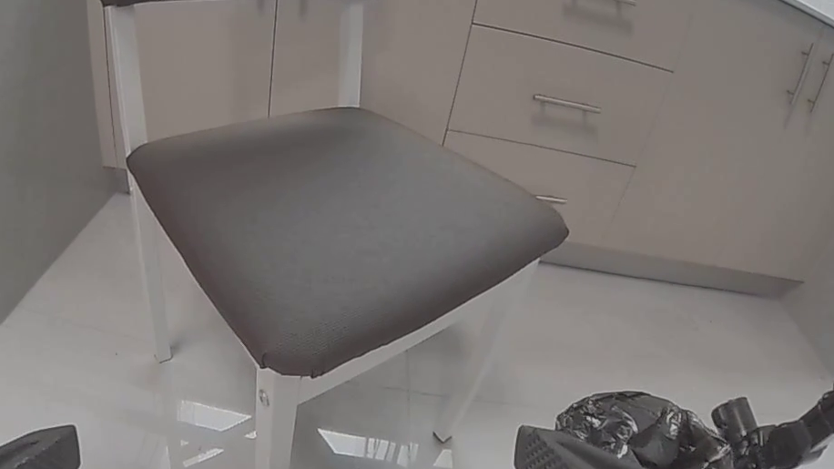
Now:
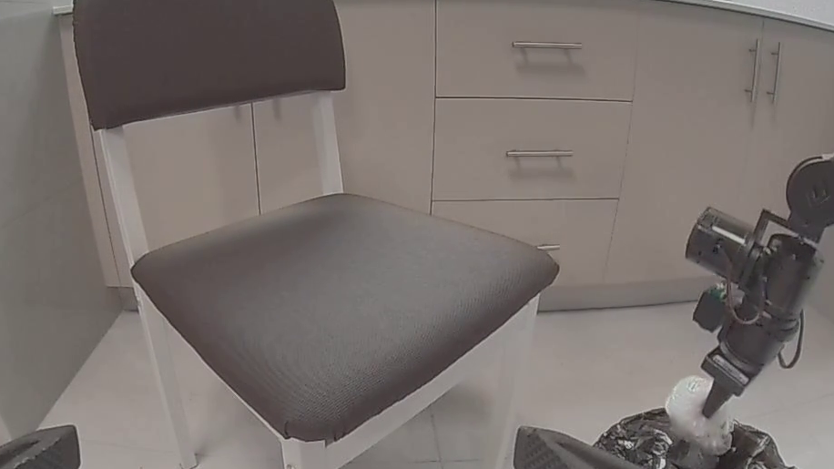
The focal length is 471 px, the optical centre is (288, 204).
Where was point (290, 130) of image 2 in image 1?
[314, 30]
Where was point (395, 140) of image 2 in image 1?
[421, 60]
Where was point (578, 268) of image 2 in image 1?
[582, 228]
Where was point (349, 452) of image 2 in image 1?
[322, 385]
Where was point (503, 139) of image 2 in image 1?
[532, 81]
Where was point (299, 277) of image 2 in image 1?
[300, 193]
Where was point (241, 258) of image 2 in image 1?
[243, 163]
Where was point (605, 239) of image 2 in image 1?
[612, 204]
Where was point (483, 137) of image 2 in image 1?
[513, 74]
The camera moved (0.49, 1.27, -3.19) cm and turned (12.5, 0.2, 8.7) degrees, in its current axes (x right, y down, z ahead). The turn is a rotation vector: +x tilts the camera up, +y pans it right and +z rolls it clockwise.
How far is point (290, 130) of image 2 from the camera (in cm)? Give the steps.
Same point in image 1: (314, 30)
Lens distortion: small
With the camera's turn undone = (314, 30) rotated by (-12.5, -0.2, -8.7) degrees = (293, 138)
Parallax in y = 138 − 130 = 8 px, too small to triangulate
Estimated depth ≈ 97.3 cm
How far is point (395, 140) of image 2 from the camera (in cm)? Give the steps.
Same point in image 1: (421, 60)
Lens distortion: small
With the camera's turn undone = (421, 60) rotated by (-12.5, -0.2, -8.7) degrees = (399, 149)
Parallax in y = 149 − 140 = 9 px, too small to triangulate
Estimated depth ≈ 96.1 cm
